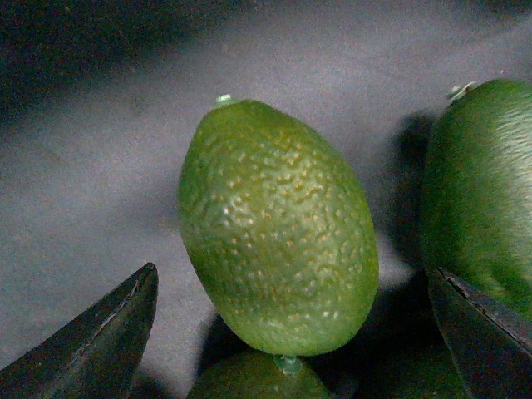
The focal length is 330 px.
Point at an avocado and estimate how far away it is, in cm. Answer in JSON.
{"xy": [279, 225], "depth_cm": 7.9}
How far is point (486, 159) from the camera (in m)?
0.092
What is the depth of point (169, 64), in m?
0.122
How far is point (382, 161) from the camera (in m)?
0.130
